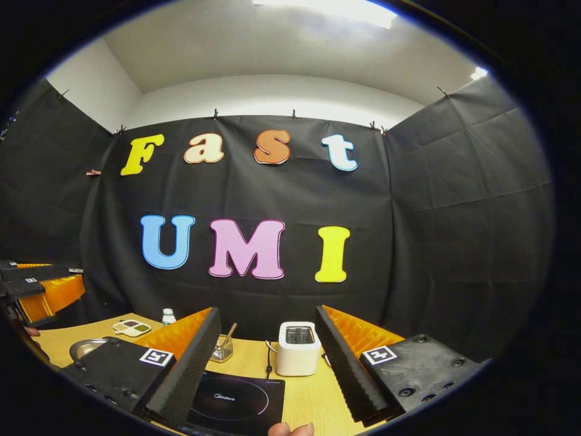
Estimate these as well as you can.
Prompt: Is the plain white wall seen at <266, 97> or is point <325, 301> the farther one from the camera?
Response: As for the plain white wall seen at <266, 97> and point <325, 301>, the farther away is the plain white wall seen at <266, 97>.

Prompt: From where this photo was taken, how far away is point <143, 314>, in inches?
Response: Point <143, 314> lies at roughly 28.1 in from the camera.

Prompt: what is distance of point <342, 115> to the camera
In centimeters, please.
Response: From the viewpoint of this photo, point <342, 115> is 128.5 cm away.

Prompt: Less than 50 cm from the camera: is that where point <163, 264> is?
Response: no

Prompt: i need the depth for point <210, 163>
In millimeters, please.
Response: Relative to the camera, point <210, 163> sits at a depth of 972 mm.

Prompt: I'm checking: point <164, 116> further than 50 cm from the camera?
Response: yes

